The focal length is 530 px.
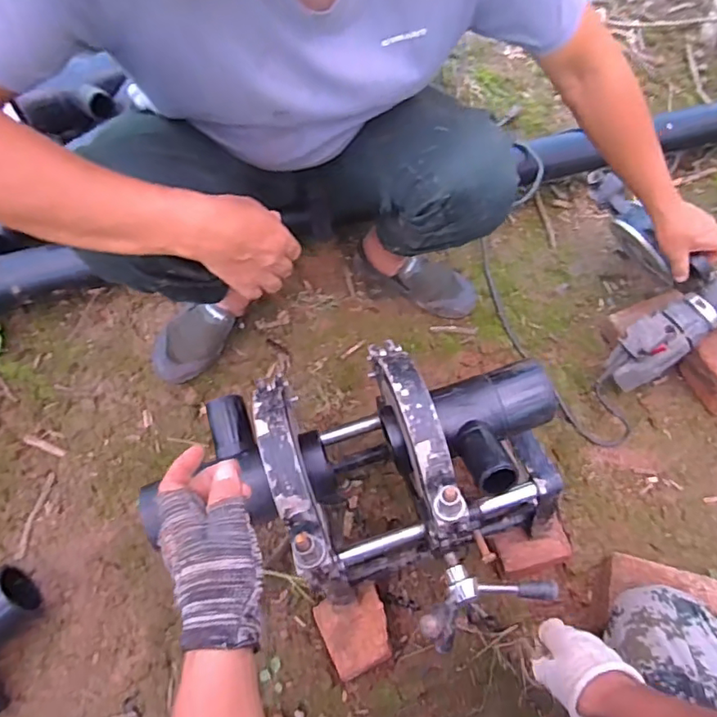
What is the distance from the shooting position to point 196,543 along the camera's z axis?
388mm

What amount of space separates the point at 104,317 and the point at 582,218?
1027 millimetres

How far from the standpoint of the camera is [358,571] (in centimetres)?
76.9

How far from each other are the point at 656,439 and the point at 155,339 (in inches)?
36.34

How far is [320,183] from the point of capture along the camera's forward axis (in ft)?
2.762

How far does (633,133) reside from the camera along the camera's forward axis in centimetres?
71.9

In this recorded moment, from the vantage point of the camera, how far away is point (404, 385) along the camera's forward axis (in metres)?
0.604

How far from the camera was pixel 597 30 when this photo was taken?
62.5 cm

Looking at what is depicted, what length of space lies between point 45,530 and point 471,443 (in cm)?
70.2

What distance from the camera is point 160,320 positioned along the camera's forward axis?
1045 millimetres

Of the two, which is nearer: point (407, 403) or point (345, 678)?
point (407, 403)

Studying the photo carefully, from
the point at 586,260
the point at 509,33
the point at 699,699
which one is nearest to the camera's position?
the point at 699,699

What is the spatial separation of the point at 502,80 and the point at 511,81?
0.022 meters

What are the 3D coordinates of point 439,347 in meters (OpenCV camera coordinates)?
(0.156, -0.018, 1.011)

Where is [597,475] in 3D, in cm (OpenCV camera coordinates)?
(42.4, 20.9, 90.4)

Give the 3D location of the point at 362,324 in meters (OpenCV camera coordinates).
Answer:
(0.010, -0.063, 1.050)

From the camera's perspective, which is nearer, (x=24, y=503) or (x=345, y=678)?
(x=345, y=678)

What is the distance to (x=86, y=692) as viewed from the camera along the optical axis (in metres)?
0.763

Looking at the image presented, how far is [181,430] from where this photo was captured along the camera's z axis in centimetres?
96.2

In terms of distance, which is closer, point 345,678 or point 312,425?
point 345,678

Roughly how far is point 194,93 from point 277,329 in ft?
1.660

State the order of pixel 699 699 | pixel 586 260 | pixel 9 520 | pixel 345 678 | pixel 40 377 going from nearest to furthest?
pixel 699 699 → pixel 345 678 → pixel 9 520 → pixel 40 377 → pixel 586 260

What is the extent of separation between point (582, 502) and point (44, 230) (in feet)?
2.780
